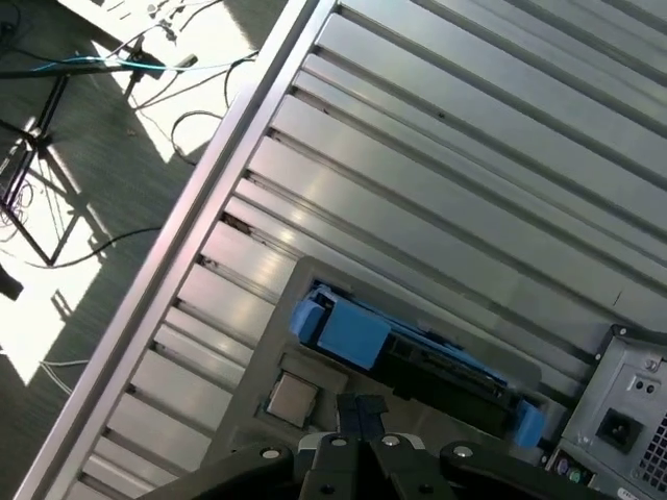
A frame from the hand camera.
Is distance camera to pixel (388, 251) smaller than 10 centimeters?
No.
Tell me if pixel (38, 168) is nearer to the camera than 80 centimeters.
No.
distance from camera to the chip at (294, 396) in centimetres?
31.8 centimeters.
